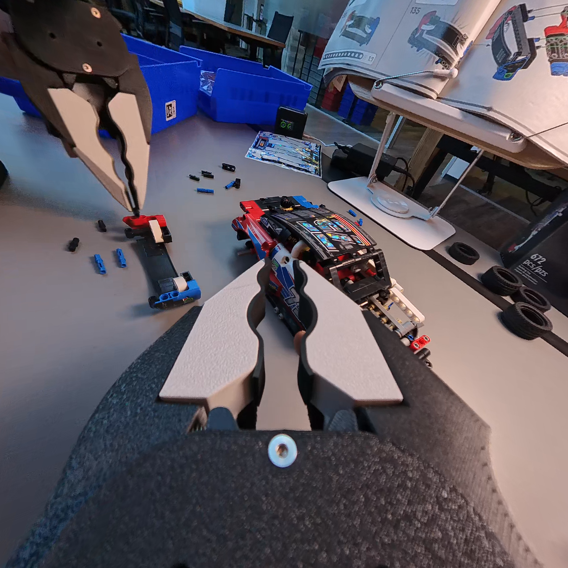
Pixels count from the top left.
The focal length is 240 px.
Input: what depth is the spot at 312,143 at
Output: 0.615 meters.
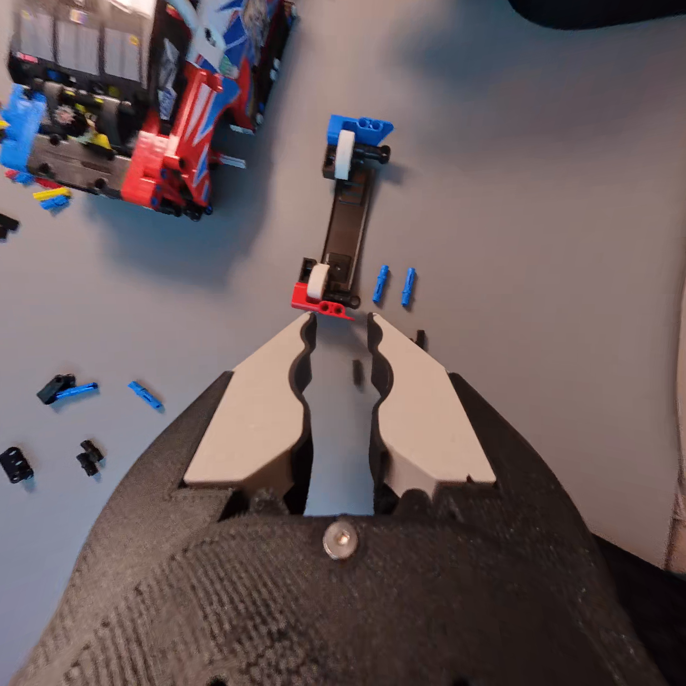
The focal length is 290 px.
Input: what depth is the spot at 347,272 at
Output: 0.186 meters.
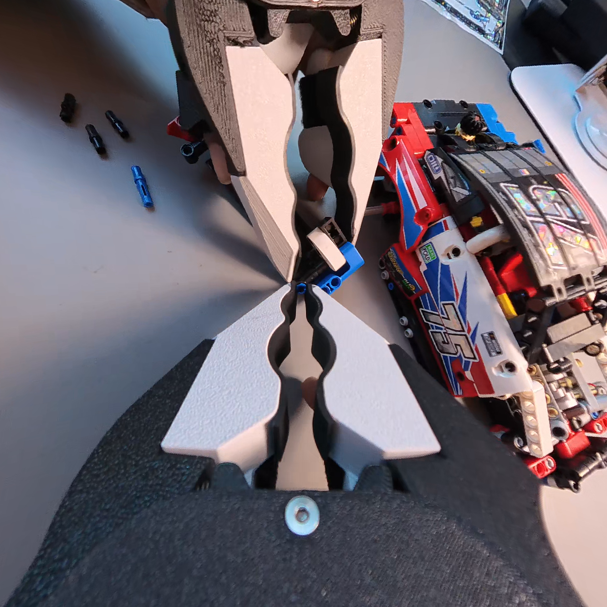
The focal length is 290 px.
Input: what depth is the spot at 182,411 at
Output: 0.071 meters.
